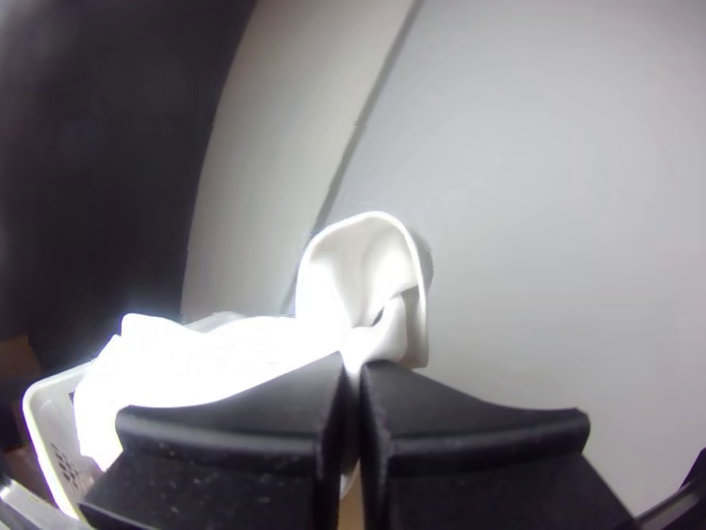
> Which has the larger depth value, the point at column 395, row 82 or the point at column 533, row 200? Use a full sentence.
Comparing the point at column 533, row 200 and the point at column 395, row 82, the more distant object is the point at column 395, row 82.
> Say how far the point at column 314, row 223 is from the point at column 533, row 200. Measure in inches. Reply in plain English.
Straight-line distance, the point at column 314, row 223 to the point at column 533, row 200: 20.6 inches.
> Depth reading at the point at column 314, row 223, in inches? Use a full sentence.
From where the picture was taken, the point at column 314, row 223 is about 33.4 inches away.
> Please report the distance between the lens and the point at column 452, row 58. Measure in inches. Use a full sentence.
In camera coordinates, the point at column 452, row 58 has a depth of 22.5 inches.
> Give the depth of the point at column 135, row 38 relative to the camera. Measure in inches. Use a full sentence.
The picture puts the point at column 135, row 38 at a depth of 25.0 inches.
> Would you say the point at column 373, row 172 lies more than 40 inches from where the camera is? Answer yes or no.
No.
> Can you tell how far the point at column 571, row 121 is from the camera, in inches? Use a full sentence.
From the look of it, the point at column 571, row 121 is 18.6 inches from the camera.
